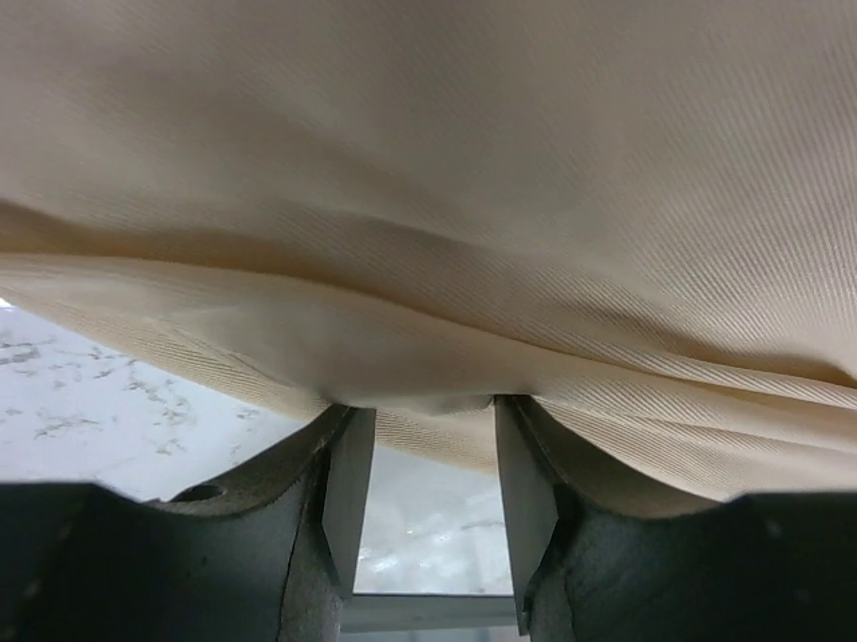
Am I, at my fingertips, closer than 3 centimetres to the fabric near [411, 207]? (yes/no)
no
